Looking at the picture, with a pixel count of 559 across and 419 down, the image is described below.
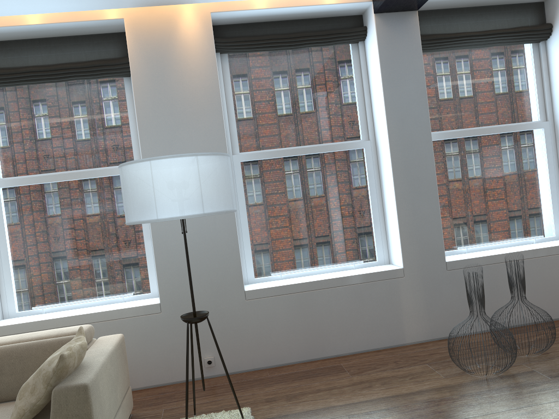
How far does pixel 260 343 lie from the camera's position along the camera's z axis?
4.07 metres

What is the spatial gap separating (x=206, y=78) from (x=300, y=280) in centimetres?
189

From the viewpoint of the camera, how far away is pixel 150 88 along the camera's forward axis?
12.9 ft

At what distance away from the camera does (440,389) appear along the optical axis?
3265 mm

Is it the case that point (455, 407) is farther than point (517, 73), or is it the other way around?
point (517, 73)

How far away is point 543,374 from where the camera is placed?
130 inches

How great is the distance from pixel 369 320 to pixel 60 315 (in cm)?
257

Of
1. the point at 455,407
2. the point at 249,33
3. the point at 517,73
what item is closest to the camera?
the point at 455,407

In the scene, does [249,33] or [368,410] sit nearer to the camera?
[368,410]

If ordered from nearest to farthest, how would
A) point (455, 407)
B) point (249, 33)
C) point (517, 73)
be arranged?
1. point (455, 407)
2. point (249, 33)
3. point (517, 73)

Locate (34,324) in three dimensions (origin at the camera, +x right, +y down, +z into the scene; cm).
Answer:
(-194, 91, 383)

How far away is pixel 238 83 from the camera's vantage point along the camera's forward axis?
173 inches

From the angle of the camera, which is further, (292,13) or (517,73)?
(517,73)

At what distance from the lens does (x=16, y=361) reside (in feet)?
9.81

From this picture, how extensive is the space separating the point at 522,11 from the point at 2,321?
215 inches

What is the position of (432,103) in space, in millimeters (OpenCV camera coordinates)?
(1468, -1018, 4641)

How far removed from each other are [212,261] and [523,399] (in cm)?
241

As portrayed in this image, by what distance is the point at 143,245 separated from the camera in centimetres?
426

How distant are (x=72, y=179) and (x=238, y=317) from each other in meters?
1.85

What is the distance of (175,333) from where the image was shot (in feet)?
13.0

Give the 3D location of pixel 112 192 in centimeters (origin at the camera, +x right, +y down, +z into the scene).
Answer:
(-146, -15, 422)

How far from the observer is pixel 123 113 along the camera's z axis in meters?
4.27

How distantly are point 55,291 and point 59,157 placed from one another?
45.7 inches
